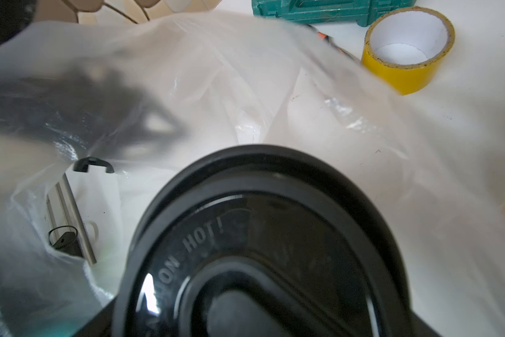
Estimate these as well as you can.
[request] Looking at the tape roll, how wide is it?
[reply] approximately 8.9 cm
